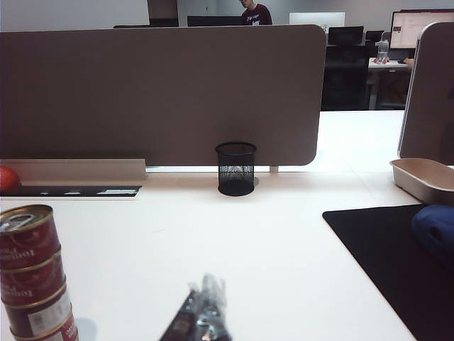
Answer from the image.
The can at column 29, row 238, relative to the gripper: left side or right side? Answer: left
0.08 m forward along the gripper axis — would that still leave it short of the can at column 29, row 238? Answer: yes
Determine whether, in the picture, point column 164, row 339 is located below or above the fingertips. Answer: below
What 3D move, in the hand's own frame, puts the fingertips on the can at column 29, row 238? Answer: left 0.162 m, down 0.108 m, forward 0.135 m
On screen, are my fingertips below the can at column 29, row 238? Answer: yes
